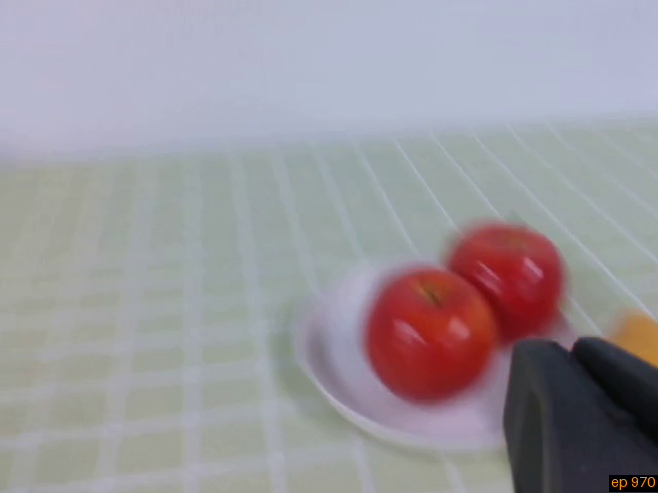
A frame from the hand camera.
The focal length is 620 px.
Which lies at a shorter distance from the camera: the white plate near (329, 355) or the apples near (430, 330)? The apples.
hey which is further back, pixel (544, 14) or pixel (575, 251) Pixel (544, 14).
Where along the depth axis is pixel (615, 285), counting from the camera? 0.507 metres.
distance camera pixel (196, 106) 0.757 metres.
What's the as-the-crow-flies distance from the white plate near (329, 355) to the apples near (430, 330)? 0.108 metres.
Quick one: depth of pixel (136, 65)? 0.721 metres.
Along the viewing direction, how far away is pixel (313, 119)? 0.780 metres.
